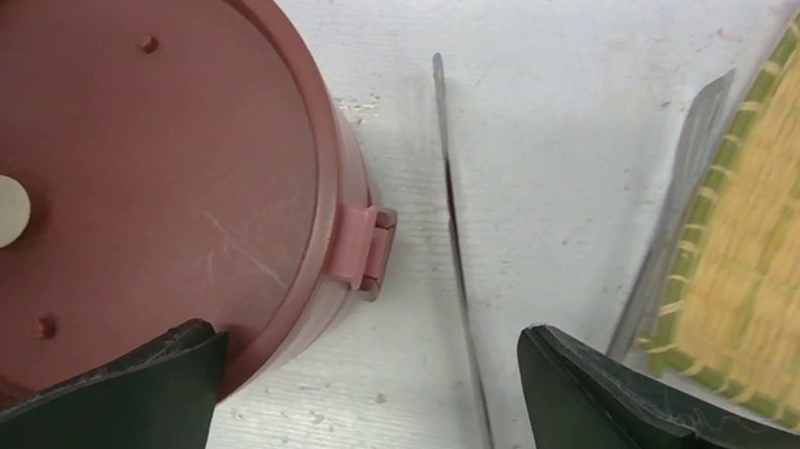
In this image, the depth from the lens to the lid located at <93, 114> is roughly 6 inches.
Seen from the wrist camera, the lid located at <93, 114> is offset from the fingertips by 3 inches to the left.
